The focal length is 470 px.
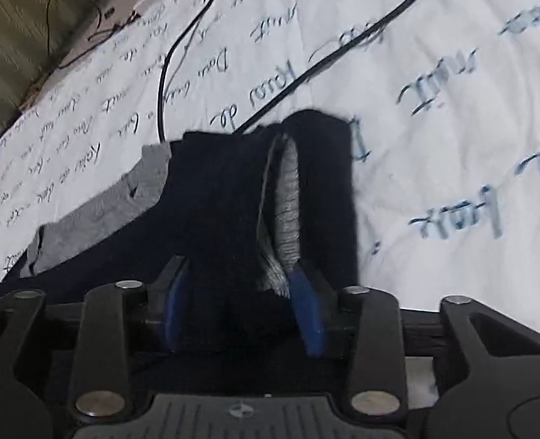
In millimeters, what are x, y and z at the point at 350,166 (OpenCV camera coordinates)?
(35, -22, 197)

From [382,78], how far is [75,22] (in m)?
0.965

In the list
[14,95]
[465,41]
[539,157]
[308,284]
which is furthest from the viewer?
[14,95]

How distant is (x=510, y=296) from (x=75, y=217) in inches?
13.06

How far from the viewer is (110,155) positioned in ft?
1.258

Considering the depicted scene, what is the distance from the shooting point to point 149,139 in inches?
13.71

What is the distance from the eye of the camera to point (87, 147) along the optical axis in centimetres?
42.4

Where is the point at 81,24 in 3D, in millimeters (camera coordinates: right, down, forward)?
(-437, -446, 955)

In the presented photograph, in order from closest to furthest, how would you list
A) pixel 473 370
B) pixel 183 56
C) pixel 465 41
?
pixel 473 370, pixel 465 41, pixel 183 56

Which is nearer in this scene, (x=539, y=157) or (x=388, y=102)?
(x=539, y=157)

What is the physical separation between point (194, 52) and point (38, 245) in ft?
0.737

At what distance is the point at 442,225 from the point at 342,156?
0.053 meters

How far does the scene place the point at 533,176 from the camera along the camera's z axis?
14.7cm

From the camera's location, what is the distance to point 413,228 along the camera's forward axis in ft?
0.570

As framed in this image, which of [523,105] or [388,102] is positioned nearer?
[523,105]

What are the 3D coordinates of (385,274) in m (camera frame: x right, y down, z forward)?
(0.044, 0.022, 0.173)

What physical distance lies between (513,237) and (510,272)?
0.042 ft

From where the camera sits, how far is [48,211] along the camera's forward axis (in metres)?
0.426

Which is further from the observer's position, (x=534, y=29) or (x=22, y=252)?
(x=22, y=252)

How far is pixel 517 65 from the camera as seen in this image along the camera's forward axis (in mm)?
166

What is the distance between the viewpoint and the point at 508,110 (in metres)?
0.163

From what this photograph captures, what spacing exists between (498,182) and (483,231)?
19 millimetres

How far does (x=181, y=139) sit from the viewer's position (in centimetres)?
30.5
